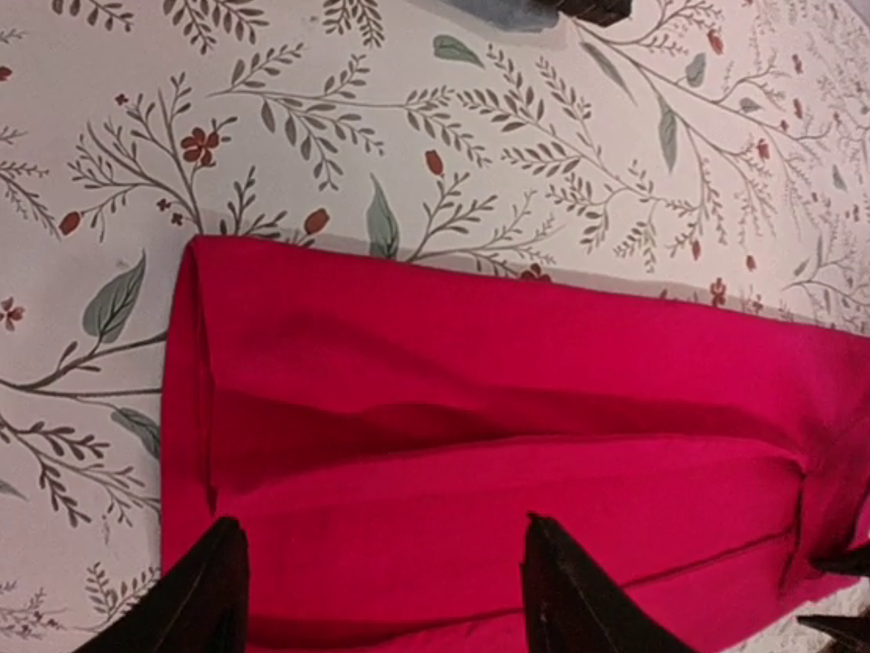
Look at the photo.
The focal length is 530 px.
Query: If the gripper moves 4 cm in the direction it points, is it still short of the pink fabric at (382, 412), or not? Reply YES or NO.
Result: YES
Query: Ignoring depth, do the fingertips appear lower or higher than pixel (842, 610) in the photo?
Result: higher
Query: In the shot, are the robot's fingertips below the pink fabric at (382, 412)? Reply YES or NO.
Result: YES
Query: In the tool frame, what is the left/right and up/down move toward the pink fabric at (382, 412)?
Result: left 0.1 cm, then down 3.6 cm
